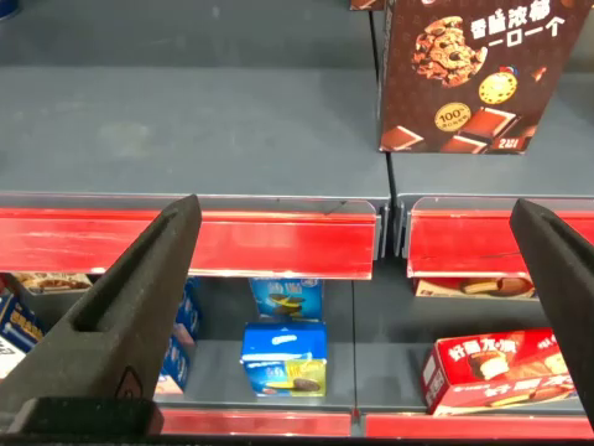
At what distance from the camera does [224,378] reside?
0.567 metres

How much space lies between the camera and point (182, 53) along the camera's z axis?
0.337 metres

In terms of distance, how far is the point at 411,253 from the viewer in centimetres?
22.2

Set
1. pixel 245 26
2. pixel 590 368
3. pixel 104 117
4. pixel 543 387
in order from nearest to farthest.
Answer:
pixel 590 368, pixel 104 117, pixel 245 26, pixel 543 387

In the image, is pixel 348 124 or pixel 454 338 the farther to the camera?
pixel 454 338

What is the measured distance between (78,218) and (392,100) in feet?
0.610

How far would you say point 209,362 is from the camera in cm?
58.4

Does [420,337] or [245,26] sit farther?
[420,337]

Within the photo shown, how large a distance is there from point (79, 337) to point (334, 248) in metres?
0.165

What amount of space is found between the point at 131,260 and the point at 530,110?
0.208 meters

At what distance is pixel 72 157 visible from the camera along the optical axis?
264mm

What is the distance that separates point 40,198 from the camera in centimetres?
24.3

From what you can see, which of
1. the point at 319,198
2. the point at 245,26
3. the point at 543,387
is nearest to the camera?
the point at 319,198

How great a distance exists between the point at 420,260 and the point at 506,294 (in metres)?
0.461

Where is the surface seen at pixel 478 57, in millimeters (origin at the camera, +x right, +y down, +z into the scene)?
(88, -80, 189)

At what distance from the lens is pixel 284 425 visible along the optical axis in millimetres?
542

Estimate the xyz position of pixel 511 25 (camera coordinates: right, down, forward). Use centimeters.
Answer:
(9.8, -9.0, 17.5)

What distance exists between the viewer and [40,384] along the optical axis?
2.67 inches

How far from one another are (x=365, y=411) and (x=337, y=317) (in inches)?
5.47

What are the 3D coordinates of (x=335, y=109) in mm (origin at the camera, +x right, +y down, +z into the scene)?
(27, -77, 275)

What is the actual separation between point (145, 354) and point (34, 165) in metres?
0.228

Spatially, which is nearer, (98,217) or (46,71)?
(98,217)

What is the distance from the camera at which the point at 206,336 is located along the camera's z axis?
0.609 m
